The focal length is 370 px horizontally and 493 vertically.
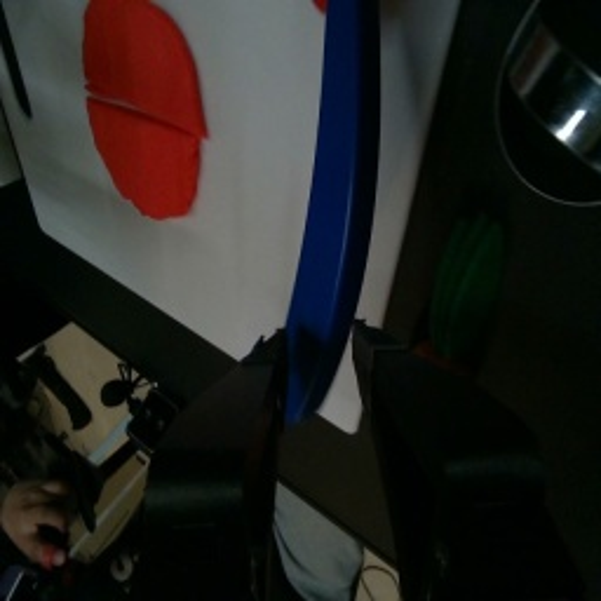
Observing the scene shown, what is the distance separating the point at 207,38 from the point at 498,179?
6.18 inches

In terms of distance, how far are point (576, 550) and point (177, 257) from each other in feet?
0.996

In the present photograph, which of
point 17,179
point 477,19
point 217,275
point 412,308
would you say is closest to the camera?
point 477,19

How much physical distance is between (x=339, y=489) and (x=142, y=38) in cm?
28.8

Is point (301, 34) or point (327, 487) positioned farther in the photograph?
point (327, 487)

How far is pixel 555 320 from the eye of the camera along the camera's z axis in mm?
170

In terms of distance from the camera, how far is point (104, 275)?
377 mm

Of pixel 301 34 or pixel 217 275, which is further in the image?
pixel 217 275

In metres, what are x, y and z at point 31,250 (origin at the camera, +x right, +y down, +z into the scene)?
(-0.338, -0.045, 0.456)

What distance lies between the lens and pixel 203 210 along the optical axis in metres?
0.255

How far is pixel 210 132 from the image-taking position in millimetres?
223

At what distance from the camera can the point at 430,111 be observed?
16.0 cm

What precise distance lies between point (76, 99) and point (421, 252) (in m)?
0.270

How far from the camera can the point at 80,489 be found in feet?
2.636

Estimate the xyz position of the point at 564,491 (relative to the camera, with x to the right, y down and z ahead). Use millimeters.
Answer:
(146, 81, 203)

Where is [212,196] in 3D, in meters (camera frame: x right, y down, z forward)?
(-0.059, -0.051, 0.245)

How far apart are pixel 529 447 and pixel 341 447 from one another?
0.232 m

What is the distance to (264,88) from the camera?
19.4 centimetres

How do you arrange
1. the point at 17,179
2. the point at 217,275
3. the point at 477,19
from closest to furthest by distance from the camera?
the point at 477,19 < the point at 217,275 < the point at 17,179

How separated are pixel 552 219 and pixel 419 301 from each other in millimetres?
69

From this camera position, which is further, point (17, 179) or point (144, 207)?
point (17, 179)

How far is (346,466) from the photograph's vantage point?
300 mm

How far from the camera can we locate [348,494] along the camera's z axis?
0.314 meters
